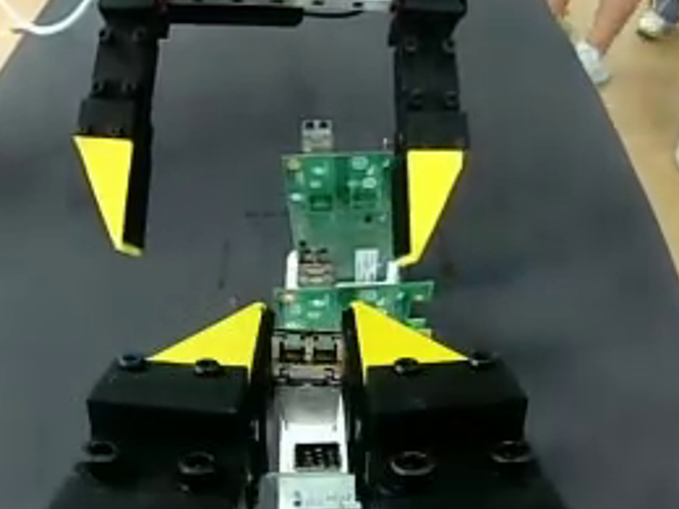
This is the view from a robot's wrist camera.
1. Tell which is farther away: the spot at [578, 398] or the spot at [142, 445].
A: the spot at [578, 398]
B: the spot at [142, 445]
A
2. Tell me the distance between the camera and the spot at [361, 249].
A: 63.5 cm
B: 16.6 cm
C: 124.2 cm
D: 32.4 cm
D
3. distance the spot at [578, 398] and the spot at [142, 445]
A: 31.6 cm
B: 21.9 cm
A
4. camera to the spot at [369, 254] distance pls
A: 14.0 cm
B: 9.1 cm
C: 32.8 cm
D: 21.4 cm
C
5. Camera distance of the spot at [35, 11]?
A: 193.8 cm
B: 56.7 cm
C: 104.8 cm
A
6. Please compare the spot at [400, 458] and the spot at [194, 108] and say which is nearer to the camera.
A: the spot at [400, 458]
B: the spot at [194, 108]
A
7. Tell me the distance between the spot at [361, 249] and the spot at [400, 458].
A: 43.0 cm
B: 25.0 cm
B
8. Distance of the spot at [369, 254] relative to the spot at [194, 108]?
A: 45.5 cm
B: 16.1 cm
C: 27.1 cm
C
